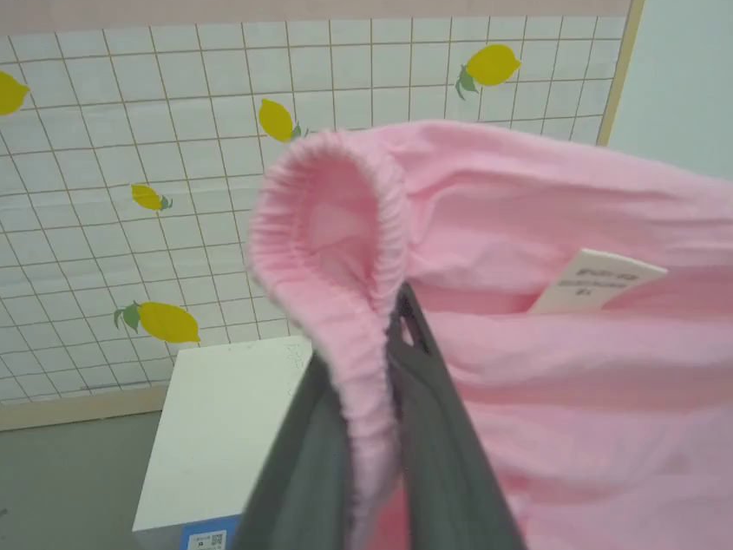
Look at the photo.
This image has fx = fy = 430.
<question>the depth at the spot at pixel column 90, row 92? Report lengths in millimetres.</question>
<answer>435 millimetres.</answer>
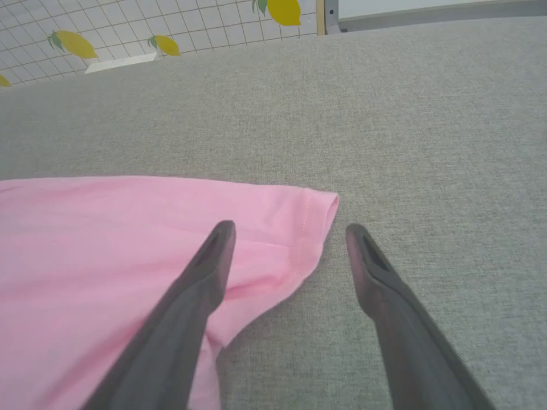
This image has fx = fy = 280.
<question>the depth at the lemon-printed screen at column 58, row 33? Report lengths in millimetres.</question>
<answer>688 millimetres.</answer>
